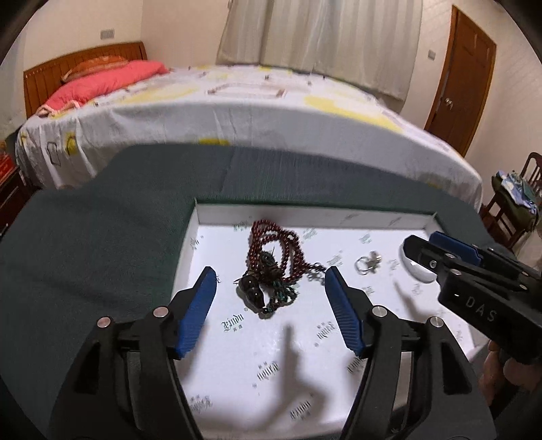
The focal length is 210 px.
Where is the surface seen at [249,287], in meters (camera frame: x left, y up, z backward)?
(0.017, -0.056, -0.163)

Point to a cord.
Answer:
[252, 293]

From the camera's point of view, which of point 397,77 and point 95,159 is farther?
point 397,77

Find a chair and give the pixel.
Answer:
(508,206)

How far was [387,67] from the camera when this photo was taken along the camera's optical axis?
1.203 m

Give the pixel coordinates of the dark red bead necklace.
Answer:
(273, 247)

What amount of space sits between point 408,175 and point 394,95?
1565 millimetres

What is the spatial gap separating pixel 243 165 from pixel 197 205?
0.576 feet

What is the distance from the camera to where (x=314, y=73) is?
4.552 ft

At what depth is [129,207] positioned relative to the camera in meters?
0.225

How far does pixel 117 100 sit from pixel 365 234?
0.822 meters

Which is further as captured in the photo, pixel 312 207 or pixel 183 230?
pixel 312 207

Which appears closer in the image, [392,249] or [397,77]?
[392,249]

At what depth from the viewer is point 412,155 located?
0.407 meters

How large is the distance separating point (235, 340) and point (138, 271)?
4.47 inches

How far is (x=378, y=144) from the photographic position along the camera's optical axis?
0.406 metres

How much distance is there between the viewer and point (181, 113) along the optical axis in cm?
40.7

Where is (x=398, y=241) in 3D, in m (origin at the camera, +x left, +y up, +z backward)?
(-0.169, -0.029, -0.239)

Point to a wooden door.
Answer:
(457, 74)

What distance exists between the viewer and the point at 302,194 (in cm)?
31.1

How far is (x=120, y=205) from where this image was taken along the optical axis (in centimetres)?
22.5
